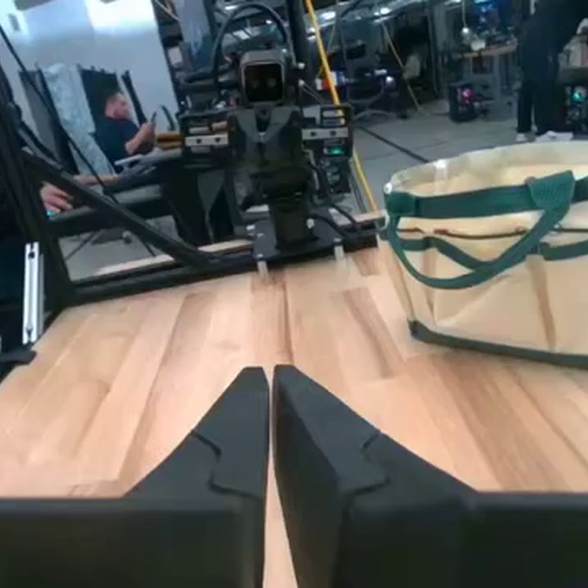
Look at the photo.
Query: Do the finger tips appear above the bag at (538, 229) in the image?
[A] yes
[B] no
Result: [B] no
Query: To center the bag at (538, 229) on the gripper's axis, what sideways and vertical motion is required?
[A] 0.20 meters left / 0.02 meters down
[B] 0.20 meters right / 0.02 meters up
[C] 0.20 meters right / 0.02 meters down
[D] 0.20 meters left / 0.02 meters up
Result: [C] 0.20 meters right / 0.02 meters down
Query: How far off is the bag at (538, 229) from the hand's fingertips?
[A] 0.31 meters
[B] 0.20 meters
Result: [A] 0.31 meters
